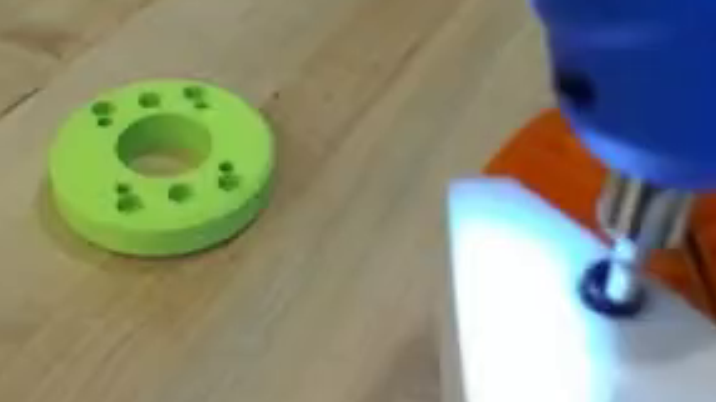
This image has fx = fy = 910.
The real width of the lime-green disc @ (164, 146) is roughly 86 millimetres.
